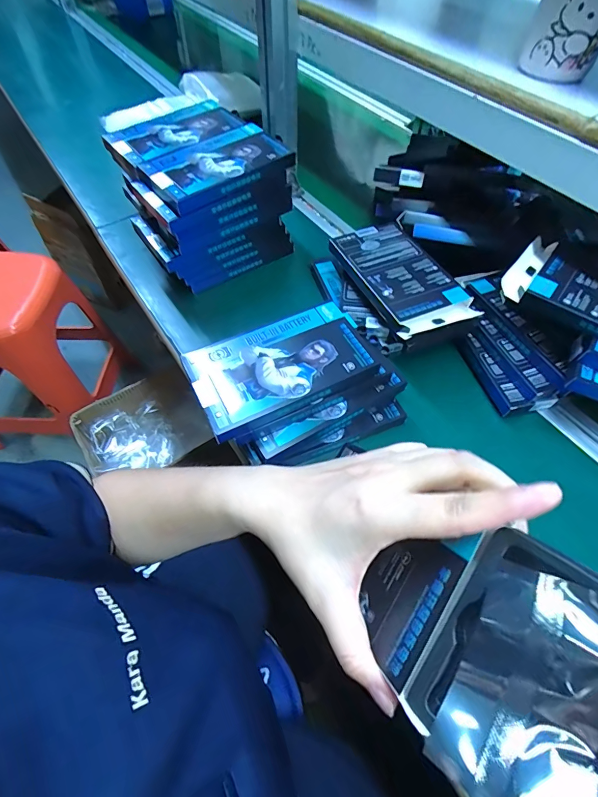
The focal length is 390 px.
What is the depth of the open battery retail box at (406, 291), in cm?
45.8
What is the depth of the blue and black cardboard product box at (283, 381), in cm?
36.9
